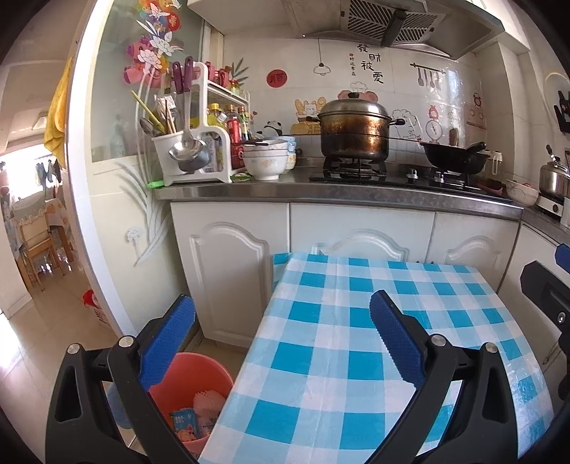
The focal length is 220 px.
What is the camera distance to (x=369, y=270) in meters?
0.525

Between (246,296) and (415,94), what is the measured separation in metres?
1.198

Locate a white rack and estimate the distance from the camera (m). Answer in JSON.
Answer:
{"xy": [225, 156], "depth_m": 0.556}

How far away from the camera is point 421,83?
73.3 cm

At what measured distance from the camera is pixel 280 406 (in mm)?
214

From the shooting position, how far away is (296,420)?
0.635 feet

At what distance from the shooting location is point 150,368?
0.062 meters

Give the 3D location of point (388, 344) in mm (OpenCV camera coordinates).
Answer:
(50, 52, 84)

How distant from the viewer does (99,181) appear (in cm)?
44.7

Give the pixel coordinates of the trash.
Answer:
(200, 418)

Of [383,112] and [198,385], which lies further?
[383,112]

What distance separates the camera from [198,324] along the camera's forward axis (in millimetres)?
972

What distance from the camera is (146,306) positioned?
2.130 ft

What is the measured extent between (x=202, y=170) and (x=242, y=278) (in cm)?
36.3

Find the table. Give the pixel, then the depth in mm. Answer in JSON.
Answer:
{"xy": [356, 363], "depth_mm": 273}

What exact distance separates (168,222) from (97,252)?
0.341 m

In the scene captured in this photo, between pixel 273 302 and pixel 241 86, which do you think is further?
pixel 241 86

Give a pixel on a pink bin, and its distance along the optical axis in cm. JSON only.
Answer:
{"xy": [188, 396], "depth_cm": 38.0}

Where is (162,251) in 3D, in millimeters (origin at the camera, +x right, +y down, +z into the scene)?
(-452, 69, 740)

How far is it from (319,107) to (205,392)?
1.162 meters
